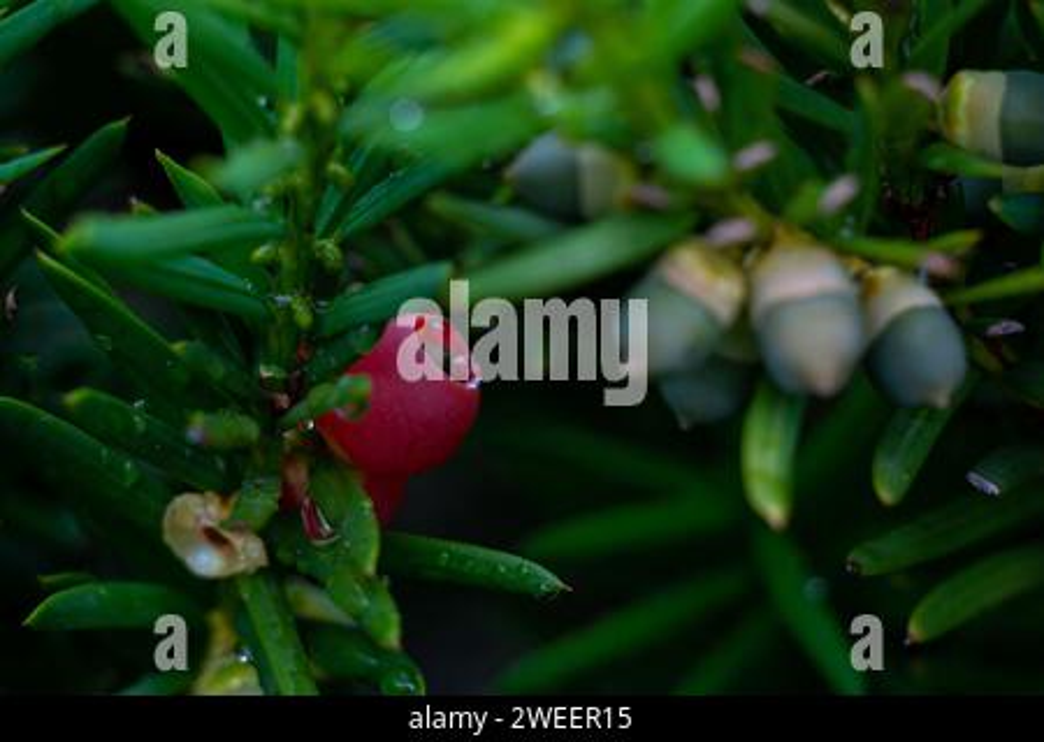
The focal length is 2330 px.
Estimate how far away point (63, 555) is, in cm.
18.7
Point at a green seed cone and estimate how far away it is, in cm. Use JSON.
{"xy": [806, 318], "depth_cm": 12.9}
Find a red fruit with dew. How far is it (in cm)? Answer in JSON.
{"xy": [407, 406], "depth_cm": 15.1}
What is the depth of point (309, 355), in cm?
15.7
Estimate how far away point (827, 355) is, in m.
0.13
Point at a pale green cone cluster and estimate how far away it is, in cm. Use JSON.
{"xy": [792, 328], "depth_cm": 12.9}
